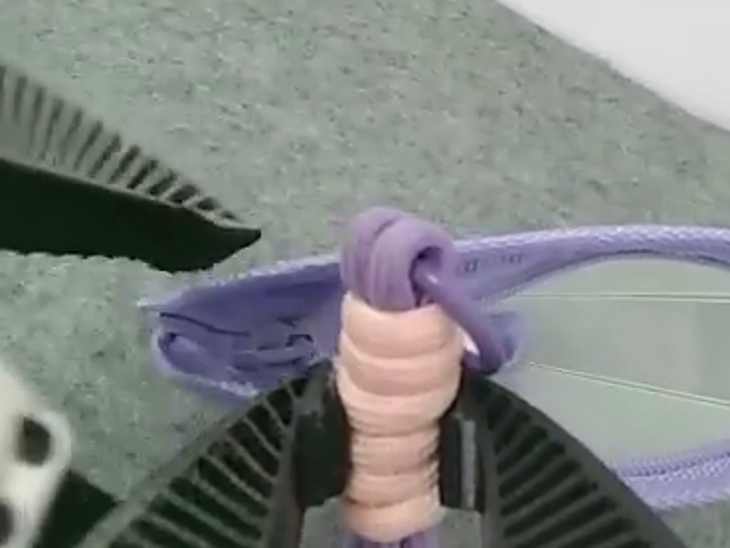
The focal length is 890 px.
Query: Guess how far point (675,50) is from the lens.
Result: 18.5 inches.
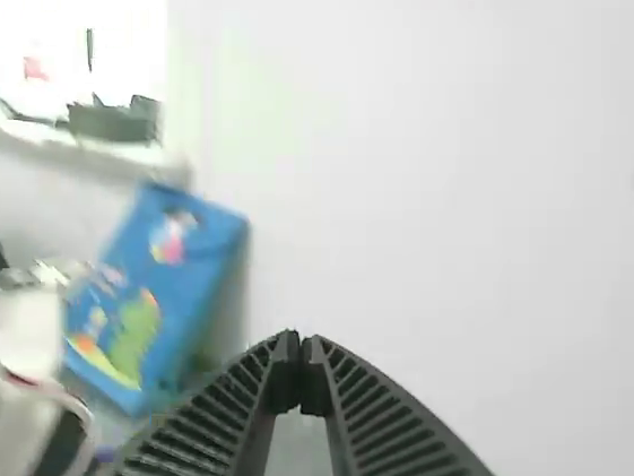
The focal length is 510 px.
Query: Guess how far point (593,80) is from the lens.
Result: 17.6 inches.
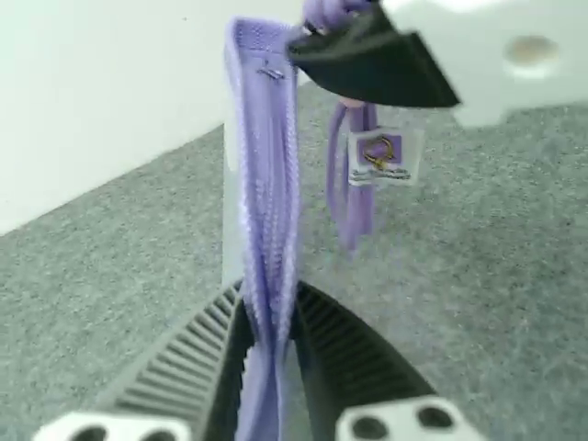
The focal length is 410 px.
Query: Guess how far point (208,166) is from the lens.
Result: 16.0 inches.
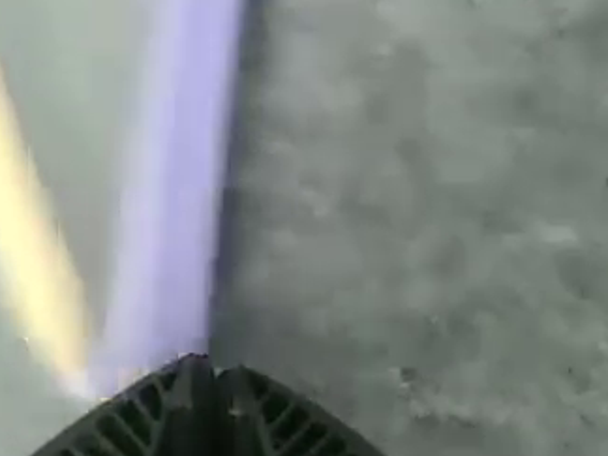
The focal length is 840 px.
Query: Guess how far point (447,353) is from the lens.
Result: 5.5 inches.
